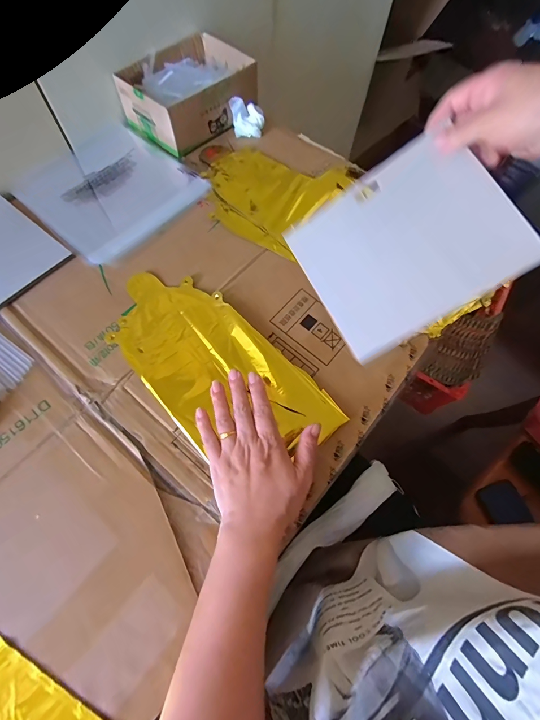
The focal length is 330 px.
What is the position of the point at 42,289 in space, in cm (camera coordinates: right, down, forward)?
(-28.6, -8.9, 41.5)

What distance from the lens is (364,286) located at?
40.2 cm

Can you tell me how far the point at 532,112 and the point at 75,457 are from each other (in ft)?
1.688

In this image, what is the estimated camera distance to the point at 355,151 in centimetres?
123.9

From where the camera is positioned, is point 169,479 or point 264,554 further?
point 169,479

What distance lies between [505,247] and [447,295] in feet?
0.229

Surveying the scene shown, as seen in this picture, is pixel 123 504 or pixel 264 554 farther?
pixel 123 504

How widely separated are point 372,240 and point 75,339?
36.5 centimetres

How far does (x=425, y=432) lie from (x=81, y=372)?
118.8cm

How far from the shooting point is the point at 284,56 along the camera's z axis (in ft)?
3.887

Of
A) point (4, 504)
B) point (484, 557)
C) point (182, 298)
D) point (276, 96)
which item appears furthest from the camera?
point (276, 96)

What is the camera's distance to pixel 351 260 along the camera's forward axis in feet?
1.298

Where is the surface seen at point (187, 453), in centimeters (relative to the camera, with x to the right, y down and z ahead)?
(-8.7, 9.9, 34.8)

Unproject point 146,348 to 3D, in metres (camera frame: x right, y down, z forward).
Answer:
(-0.143, -0.013, 0.382)

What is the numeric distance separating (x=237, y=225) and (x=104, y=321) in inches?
8.72

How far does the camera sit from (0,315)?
0.401 meters

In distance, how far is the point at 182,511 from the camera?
0.329 meters

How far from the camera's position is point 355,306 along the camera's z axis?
41.1 centimetres

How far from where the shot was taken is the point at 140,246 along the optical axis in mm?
446

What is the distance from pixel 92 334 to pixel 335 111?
1417 millimetres

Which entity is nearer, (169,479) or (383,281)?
(169,479)

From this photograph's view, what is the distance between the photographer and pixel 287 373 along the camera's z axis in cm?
37.4

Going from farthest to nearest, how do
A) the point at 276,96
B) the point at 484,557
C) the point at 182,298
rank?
the point at 276,96
the point at 182,298
the point at 484,557
